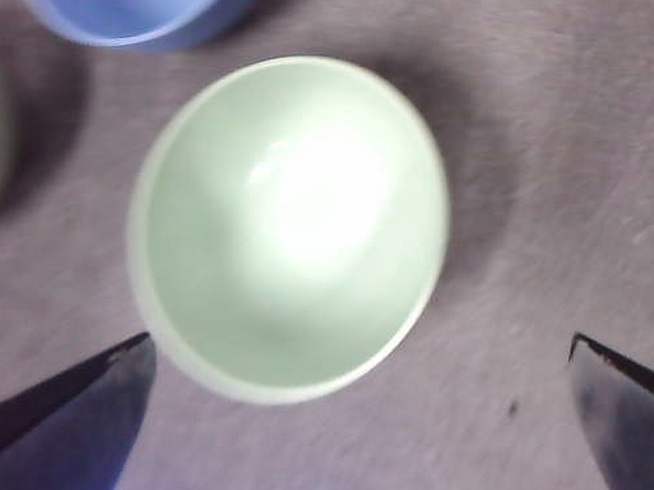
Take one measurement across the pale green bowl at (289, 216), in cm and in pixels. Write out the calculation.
Physical span: about 13.8 cm
Edges: (288, 58), (288, 402)
Apparent span = 402 - 58 = 344 px
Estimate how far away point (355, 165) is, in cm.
27.7
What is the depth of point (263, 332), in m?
0.273
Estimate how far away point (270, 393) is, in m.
0.235
